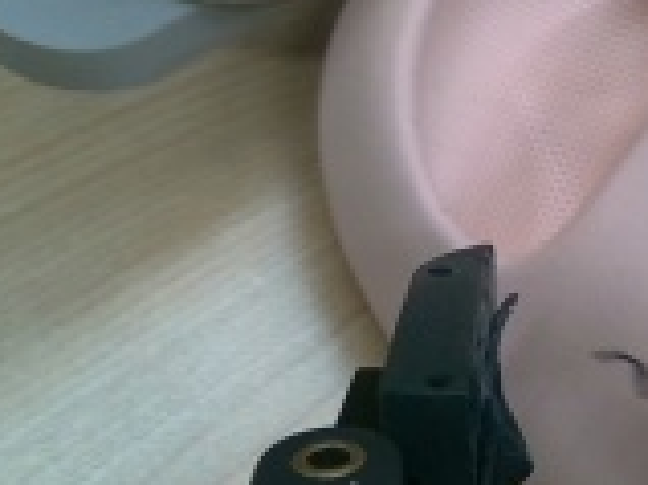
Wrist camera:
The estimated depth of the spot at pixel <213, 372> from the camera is 165 mm.
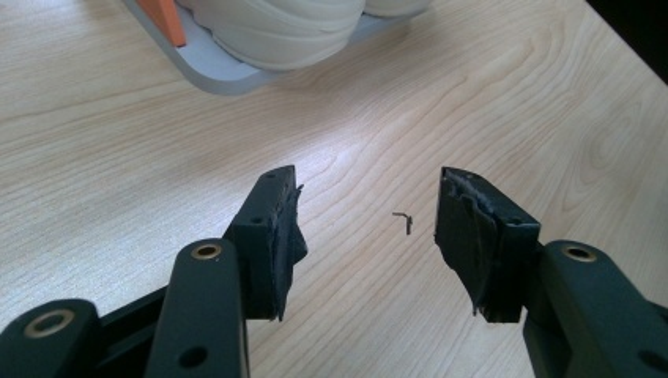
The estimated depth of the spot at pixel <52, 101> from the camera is 156 mm.
